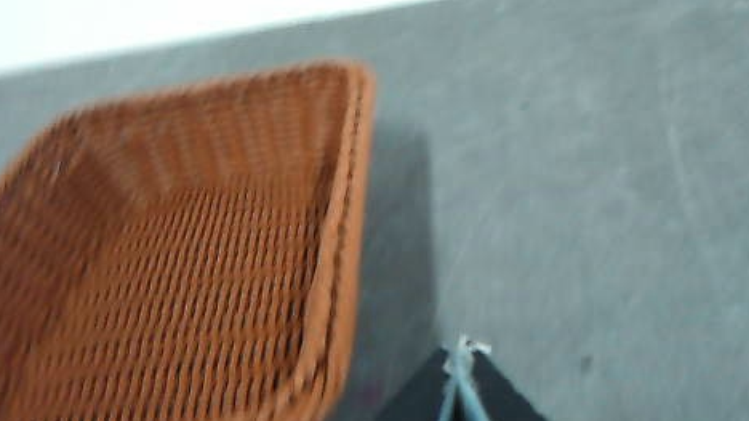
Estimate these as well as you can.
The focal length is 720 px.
The side offset from the fingertips to the basket at (151, 306) works out to 15.3 cm to the left.
Seen from the camera, the basket at (151, 306) lies at a depth of 35.1 cm.
